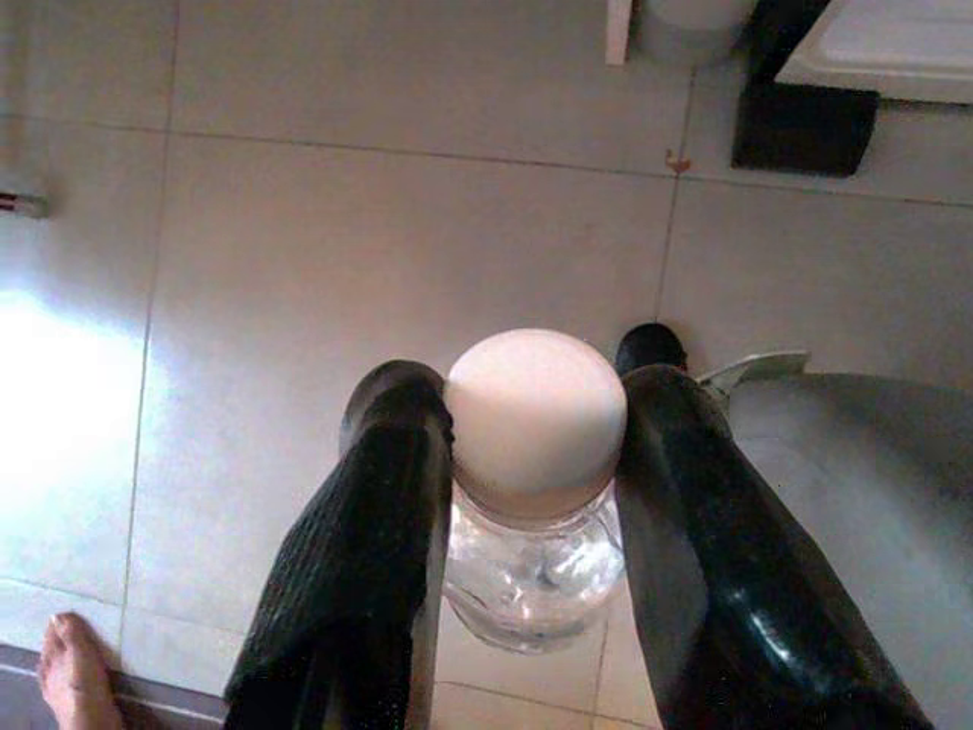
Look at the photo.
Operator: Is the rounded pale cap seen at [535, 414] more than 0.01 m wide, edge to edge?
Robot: yes
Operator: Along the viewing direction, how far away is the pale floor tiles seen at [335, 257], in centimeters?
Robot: 66.2
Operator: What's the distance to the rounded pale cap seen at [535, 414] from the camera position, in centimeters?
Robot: 8.8
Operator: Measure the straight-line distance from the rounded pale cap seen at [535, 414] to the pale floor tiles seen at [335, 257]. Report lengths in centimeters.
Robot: 61.2
